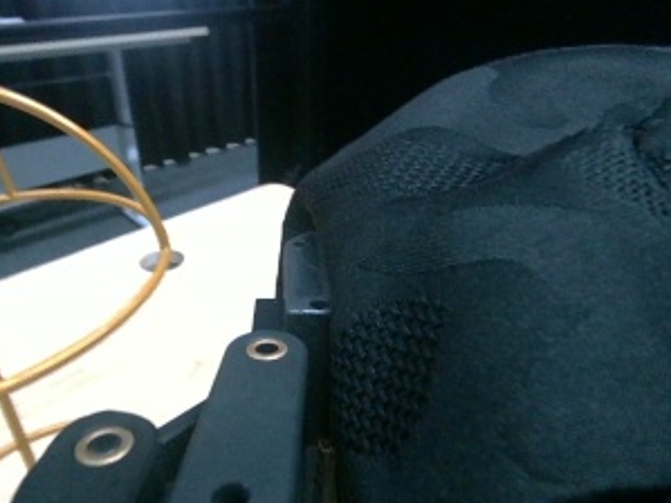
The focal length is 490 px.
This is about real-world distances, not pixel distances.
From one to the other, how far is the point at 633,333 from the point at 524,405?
1.5 cm

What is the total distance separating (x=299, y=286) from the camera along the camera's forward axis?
9.4cm

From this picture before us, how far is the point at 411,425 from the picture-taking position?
6.5cm

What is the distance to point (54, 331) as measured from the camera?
42.1 cm

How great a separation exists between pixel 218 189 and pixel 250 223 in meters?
1.727

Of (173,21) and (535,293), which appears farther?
(173,21)

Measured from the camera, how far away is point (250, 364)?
73 mm

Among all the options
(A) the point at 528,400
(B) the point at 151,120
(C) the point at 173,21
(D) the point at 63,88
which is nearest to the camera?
(A) the point at 528,400

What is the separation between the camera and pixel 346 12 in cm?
131.2

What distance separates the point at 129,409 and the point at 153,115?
221.3 centimetres

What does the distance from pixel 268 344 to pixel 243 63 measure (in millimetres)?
2579

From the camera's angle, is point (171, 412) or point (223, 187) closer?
point (171, 412)

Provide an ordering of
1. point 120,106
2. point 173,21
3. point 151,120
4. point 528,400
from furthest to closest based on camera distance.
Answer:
point 151,120, point 120,106, point 173,21, point 528,400

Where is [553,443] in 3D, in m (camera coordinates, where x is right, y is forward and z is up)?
(0.023, 0.054, -0.020)

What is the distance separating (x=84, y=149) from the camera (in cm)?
168.9

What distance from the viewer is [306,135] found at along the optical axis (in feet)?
4.835

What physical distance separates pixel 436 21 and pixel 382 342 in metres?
1.208

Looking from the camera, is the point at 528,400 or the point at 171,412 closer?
the point at 528,400

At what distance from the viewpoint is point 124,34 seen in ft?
3.535

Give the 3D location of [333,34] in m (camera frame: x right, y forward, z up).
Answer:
(-0.010, 1.375, 0.607)

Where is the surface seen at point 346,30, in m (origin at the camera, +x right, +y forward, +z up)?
(0.026, 1.335, 0.600)

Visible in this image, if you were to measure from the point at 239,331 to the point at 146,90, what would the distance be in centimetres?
211.3

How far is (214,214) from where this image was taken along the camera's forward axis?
645 mm
